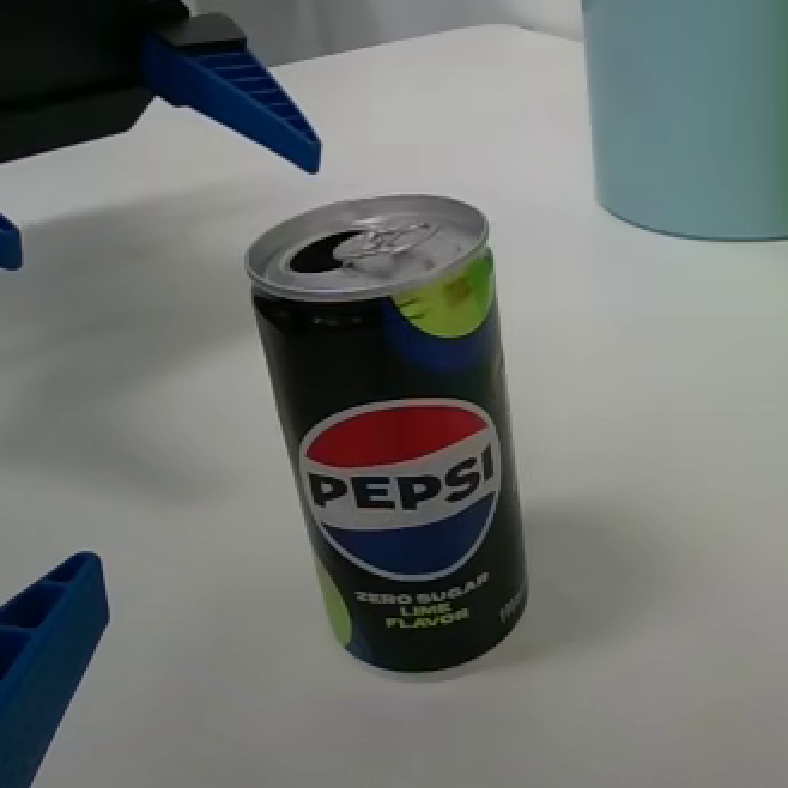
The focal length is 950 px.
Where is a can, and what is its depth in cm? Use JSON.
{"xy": [384, 353], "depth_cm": 18.2}
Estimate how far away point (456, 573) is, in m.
0.209
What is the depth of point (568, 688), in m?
0.213
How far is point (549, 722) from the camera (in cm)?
20.5
